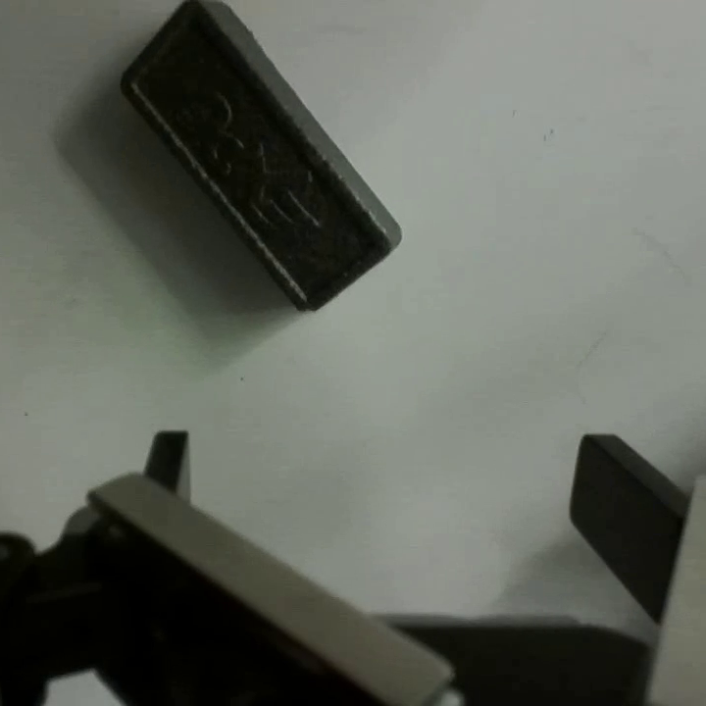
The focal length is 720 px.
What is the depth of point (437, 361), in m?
0.323
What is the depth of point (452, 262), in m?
0.306
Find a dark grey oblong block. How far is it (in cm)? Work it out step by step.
Location: (208, 89)
Edge pixels: (206, 193), (308, 110)
Span in pixels = √((308 - 206)² + (193 - 110)²) = 132 px
Physical span ≈ 5.3 cm
Distance = focal length · physical span / span in pixels = 720 · 5.3 / 132 = 28.9 cm
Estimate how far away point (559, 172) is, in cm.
28.2
